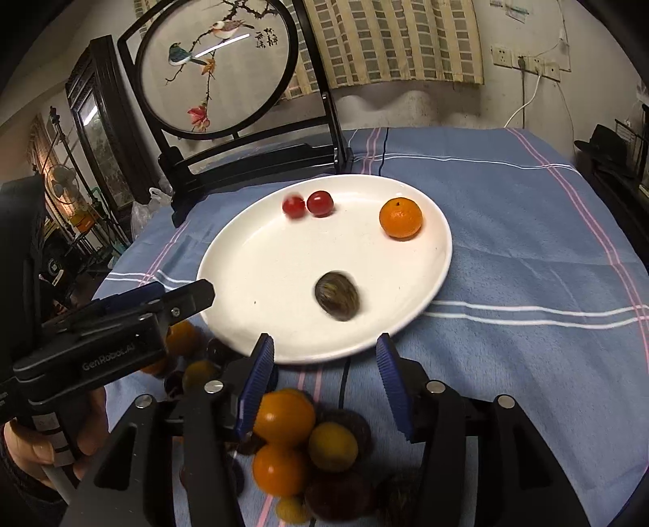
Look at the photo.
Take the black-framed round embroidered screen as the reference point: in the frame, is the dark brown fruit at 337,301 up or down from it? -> Down.
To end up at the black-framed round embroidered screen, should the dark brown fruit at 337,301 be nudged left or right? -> Left.
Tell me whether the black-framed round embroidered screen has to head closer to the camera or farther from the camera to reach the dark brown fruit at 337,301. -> Closer.
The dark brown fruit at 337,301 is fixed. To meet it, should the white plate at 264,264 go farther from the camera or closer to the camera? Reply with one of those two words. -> Closer.
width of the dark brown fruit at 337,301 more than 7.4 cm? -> No.
